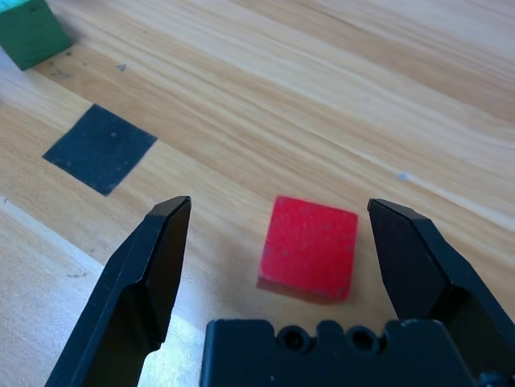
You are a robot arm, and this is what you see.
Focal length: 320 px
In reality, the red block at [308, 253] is 1.8 inches wide.
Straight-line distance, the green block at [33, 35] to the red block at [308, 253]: 9.2 inches.
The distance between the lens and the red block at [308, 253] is 6.4 inches.
